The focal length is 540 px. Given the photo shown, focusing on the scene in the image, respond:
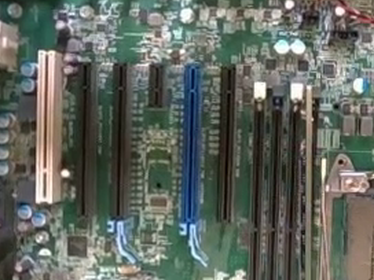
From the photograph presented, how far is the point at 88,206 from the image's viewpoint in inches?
12.49

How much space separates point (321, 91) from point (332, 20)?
0.04 metres

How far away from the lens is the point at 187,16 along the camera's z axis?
316mm

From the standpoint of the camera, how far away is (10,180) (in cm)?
33.0

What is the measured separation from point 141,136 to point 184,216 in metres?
0.05

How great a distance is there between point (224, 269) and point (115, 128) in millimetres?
104

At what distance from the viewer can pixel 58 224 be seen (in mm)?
327

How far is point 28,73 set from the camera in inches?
12.59

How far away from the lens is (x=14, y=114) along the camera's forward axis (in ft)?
1.08

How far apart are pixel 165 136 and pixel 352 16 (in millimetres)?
128

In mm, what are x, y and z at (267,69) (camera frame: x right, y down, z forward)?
(47, -41, 312)

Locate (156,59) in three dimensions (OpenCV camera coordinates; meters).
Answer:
(-0.017, -0.046, 0.320)

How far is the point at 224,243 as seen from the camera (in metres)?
0.32

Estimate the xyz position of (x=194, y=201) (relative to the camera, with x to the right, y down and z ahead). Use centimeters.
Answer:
(0.5, 3.5, 31.2)

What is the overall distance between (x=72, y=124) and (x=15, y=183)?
48 mm

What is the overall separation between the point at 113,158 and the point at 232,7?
0.362 feet

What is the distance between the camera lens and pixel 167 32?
319mm

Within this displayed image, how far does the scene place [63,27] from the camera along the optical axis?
1.046ft
